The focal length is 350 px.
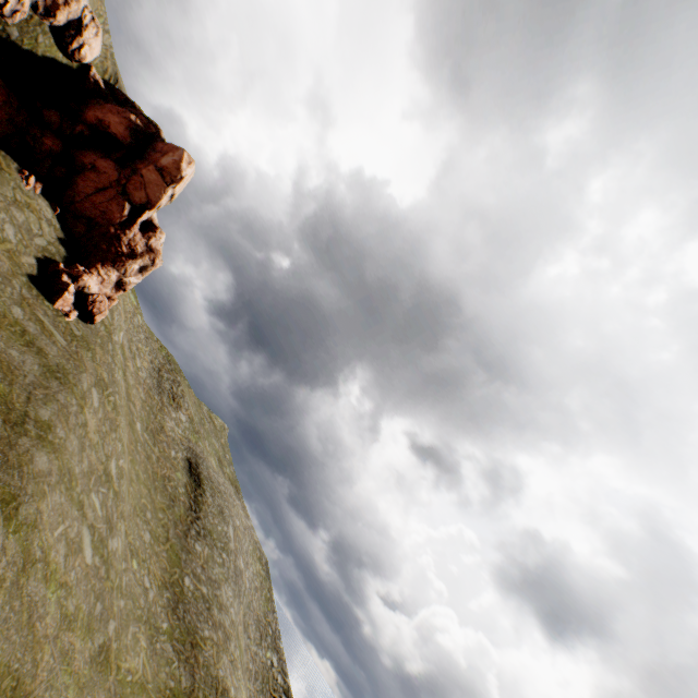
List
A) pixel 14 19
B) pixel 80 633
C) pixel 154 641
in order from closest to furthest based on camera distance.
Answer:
pixel 80 633, pixel 14 19, pixel 154 641

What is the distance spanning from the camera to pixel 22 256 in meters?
15.5

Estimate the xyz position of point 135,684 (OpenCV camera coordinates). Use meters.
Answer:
(-9.78, 15.39, 16.02)

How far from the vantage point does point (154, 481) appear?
28.0 m

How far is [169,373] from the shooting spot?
44062 millimetres

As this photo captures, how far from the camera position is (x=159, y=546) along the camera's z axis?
24.5 m

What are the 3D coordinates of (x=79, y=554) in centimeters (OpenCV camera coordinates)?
(-1068, 814, 1381)

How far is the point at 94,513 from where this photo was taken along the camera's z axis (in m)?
15.6

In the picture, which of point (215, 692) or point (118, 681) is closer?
point (118, 681)

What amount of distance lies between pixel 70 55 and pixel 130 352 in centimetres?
2173

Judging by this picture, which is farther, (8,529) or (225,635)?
(225,635)

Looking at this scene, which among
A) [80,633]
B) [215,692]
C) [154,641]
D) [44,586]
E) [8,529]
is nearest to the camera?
[8,529]

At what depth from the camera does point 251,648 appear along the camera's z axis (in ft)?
116

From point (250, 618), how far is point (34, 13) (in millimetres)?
49456

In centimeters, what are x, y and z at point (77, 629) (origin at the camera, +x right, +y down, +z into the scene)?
(-1000, 1036, 1288)

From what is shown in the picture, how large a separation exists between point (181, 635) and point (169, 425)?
19.6m

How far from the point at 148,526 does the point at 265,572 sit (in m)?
31.5

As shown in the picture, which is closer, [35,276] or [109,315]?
[35,276]

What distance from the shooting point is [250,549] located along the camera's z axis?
147 feet

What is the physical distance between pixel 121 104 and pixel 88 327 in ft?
49.7

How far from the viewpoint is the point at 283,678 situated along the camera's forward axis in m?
39.4

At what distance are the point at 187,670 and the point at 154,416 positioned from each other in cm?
2039

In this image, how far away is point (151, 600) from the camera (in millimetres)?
20484
